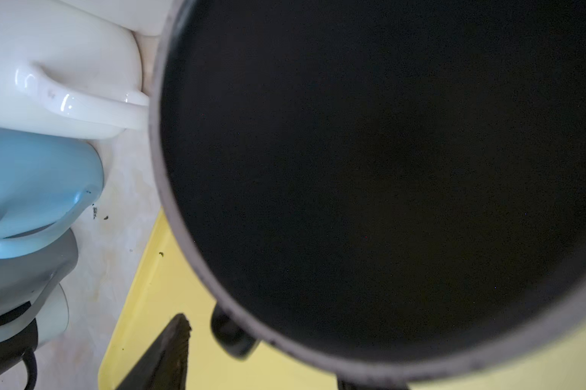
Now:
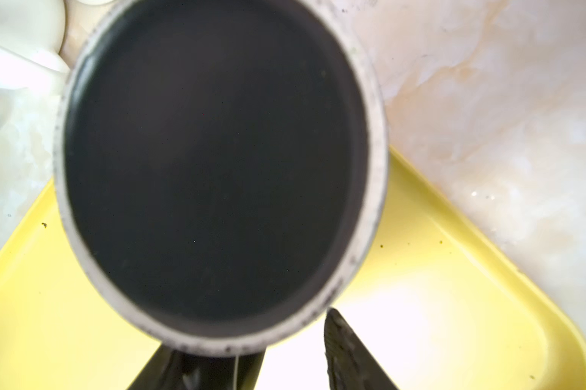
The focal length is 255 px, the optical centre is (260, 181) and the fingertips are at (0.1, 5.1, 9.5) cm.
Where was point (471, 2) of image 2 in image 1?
out of view
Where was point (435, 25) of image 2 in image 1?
out of view
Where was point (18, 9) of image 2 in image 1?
[104, 59]
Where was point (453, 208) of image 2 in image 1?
out of view
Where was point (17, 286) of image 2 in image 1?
[150, 314]
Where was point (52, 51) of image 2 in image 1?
[137, 90]
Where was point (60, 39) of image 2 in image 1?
[140, 77]
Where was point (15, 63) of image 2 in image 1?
[112, 107]
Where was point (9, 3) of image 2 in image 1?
[97, 56]
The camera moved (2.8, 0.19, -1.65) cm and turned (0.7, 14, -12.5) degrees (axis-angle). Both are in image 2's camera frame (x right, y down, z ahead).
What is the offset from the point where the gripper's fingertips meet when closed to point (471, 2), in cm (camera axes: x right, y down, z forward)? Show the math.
Match in image 1: out of view, so can't triangulate
Depth ~ 12.5 cm
Right of the camera ~ 10.4 cm
Down from the camera ~ -8.2 cm
Offset = (right, down, depth) - fingertips = (10.4, -8.2, 12.5) - (0.1, 5.1, 9.5) = (10.3, -13.3, 3.0) cm
If I closed now, would that point be between the fingertips? no
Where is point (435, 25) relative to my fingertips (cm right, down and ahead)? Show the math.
Match in image 1: out of view, so can't triangulate
Depth ~ 12.9 cm
Right of the camera ~ 8.9 cm
Down from the camera ~ -7.4 cm
Offset = (right, down, depth) - fingertips = (8.9, -7.4, 12.9) - (0.1, 5.1, 9.5) = (8.8, -12.5, 3.4) cm
If I closed now, would that point be between the fingertips? no
